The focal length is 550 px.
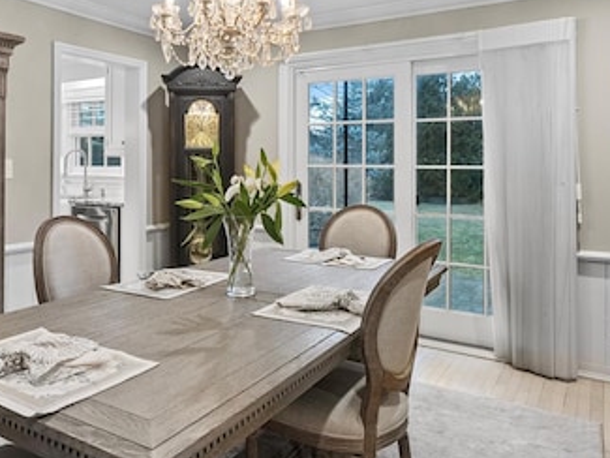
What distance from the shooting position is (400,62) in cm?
394

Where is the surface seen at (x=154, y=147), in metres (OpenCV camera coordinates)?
(-1.24, -0.68, 4.37)

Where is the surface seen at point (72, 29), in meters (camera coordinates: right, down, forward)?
(-1.63, -1.39, 3.55)

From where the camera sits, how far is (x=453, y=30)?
3695mm

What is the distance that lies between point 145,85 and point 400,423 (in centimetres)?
327

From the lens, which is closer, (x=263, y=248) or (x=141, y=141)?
(x=263, y=248)

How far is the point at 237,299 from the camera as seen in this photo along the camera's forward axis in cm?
213

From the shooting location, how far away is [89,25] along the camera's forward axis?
3.68 metres

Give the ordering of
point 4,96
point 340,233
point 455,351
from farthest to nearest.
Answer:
point 455,351 > point 340,233 > point 4,96

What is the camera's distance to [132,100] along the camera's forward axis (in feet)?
13.8

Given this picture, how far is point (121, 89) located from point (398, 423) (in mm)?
3438

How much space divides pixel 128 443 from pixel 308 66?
356cm

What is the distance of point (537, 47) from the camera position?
3.43m

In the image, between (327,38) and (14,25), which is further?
(327,38)

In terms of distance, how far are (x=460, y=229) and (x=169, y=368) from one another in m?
2.90

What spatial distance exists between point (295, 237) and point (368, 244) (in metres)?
1.25

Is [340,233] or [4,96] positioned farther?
[340,233]

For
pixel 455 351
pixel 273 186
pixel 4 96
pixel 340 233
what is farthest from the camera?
pixel 455 351

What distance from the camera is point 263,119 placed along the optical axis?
14.2ft

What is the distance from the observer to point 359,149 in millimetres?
4160

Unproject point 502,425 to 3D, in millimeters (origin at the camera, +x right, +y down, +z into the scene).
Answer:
(939, 936, 2962)

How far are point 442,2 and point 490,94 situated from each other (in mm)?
706

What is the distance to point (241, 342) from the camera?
1.64 metres
